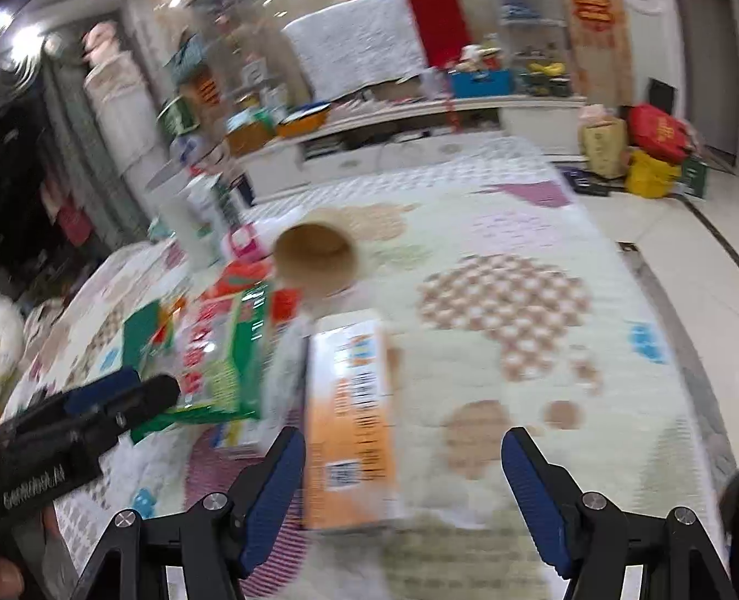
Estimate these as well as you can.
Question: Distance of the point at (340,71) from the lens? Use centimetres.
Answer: approximately 169.1 cm

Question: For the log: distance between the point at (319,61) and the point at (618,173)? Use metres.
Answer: approximately 1.786 m

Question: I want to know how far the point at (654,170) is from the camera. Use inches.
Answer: approximately 44.5 in

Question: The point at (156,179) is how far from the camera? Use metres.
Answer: approximately 0.385 m

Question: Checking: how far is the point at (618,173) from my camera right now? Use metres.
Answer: approximately 1.324 m

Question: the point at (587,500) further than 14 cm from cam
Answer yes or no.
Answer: no

